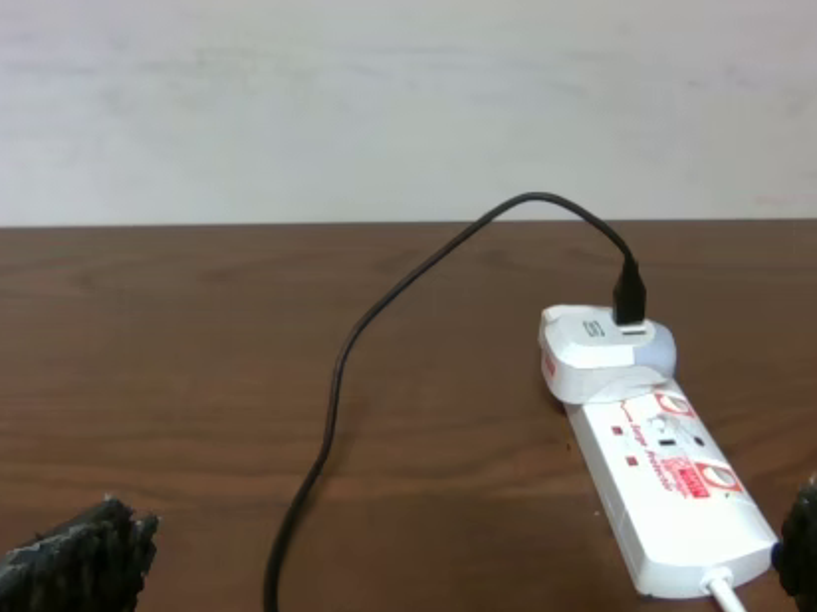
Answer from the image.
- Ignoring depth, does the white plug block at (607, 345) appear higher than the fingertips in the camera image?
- yes
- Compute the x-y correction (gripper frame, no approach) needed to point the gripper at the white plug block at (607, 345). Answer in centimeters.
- 8 cm to the right / 8 cm down
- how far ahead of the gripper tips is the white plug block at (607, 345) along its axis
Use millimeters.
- about 233 mm
